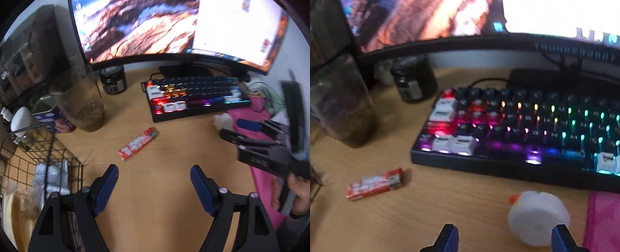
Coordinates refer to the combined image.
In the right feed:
Q1. How far off is the point at (x=421, y=6) from whoever took this picture?
A. 11 cm
B. 19 cm
C. 6 cm
A1. B

Q2. is the point at (x=348, y=167) further away than 40 cm from cam
A. Yes
B. No
A2. B

Q3. Say the depth of the keyboard at (x=549, y=137).
A. 19 cm
B. 9 cm
A3. A

